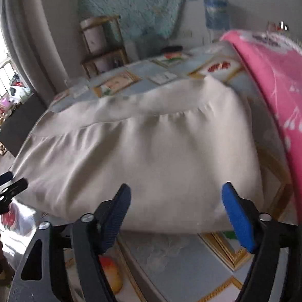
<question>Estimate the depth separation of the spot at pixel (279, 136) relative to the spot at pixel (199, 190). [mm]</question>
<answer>28 millimetres</answer>
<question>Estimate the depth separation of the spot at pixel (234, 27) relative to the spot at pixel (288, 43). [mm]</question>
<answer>847 millimetres</answer>
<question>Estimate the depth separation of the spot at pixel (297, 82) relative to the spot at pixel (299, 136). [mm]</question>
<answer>59 millimetres</answer>
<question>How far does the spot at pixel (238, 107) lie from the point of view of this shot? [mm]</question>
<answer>177 millimetres</answer>
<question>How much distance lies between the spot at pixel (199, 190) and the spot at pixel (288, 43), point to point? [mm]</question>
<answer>640 millimetres</answer>
